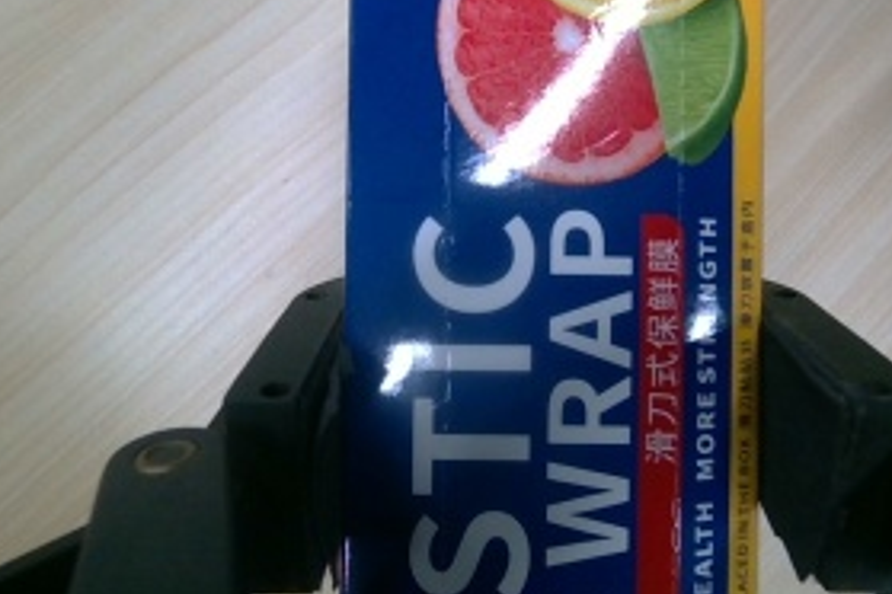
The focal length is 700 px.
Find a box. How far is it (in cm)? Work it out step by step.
Location: (554, 205)
Endpoints: (349, 278), (759, 283)
Apparent size = √((759 - 349)² + (283 - 278)²) = 410 px
True size ≈ 5.1 cm
Distance = focal length · true size / apparent size = 700 · 5.1 / 410 = 8.7 cm
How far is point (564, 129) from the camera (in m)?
0.086
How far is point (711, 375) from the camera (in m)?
0.086
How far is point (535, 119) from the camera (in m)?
0.085
